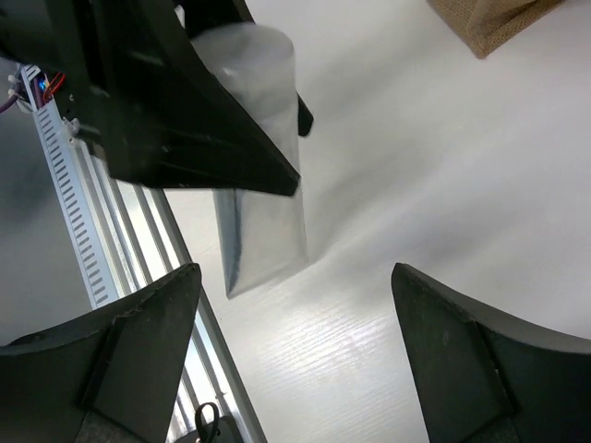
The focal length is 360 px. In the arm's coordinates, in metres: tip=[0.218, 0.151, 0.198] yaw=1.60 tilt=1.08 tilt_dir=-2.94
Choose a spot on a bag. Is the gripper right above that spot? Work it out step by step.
Bag: at (485, 23)
Where the gripper would land: (361, 283)
Error right in the image ≈ 0.117 m
Error up in the image ≈ 0.217 m
Image right, in the arm's axes = (cos(yaw), sin(yaw)) = (cos(1.60), sin(1.60)) = (-0.029, 1.000)
Image up, in the arm's axes = (-sin(yaw), cos(yaw)) = (-1.000, -0.029)
Move = error right * image right + error up * image up = 0.117 * (-0.029, 1.000) + 0.217 * (-1.000, -0.029) = (-0.220, 0.111) m
New position = tip + move = (0.218, 0.151) + (-0.220, 0.111) = (-0.002, 0.262) m
Distance to move = sqrt((-0.220)^2 + 0.111^2) = 0.246 m
Lined up (within 0.02 m)? 0.246 >= 0.02, so no
